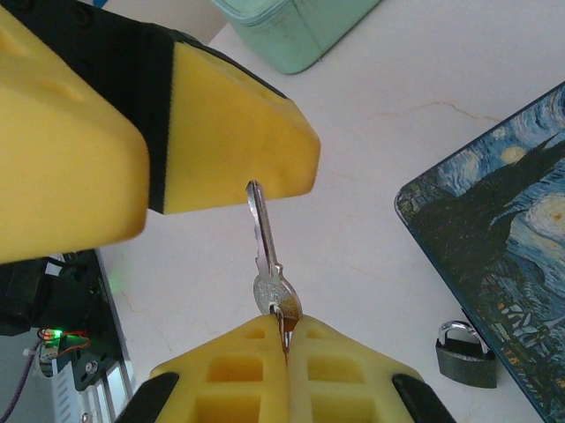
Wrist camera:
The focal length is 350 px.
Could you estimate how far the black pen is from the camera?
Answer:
I don't see the black pen anywhere in the frame.
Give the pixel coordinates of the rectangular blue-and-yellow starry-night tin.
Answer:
(503, 229)
